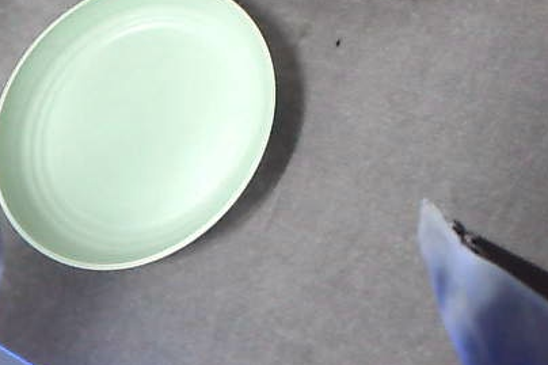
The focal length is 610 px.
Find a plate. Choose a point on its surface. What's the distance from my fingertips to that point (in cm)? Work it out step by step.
Where the fingertips would meet: at (216, 228), depth ≈ 13.4 cm
Plate: at (133, 121), depth ≈ 41.1 cm
Ahead = object depth − fingertip depth = 41.1 − 13.4 = 27.7 cm
Right of the fingertips ≈ -5.6 cm
Down from the fingertips ≈ -1.9 cm
Distance = √(ahead² + right² + down²) = √(27.7² + (-5.6)² + (-1.9)²) = 28.3 cm
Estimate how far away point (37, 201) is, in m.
0.404
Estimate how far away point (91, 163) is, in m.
0.410
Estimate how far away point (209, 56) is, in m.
0.410
